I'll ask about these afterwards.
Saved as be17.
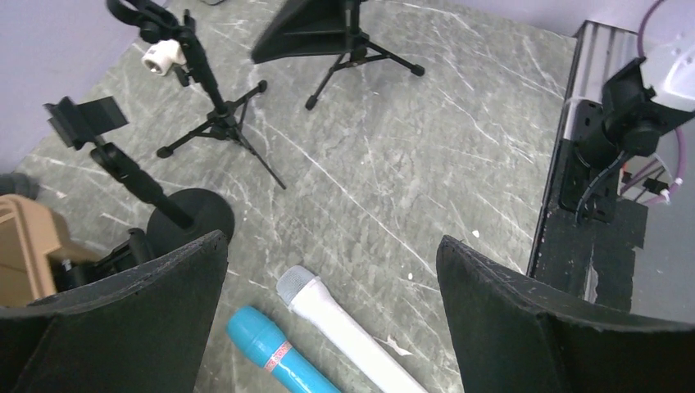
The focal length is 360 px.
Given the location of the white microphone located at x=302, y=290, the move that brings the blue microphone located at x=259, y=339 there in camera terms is 0.04 m to the right, 0.05 m up and 0.01 m forward.
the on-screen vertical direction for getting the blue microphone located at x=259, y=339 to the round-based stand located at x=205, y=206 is up
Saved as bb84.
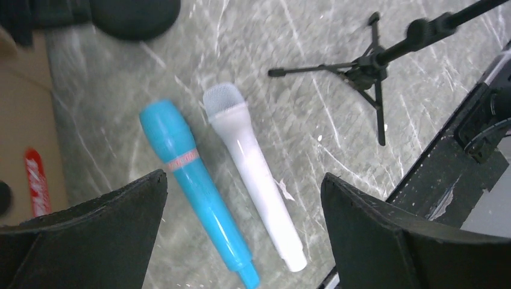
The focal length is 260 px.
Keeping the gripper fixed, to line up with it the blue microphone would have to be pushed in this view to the right.
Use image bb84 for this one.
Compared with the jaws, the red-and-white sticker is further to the left in the image.
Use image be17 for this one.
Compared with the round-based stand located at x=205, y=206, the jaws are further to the right in the image.
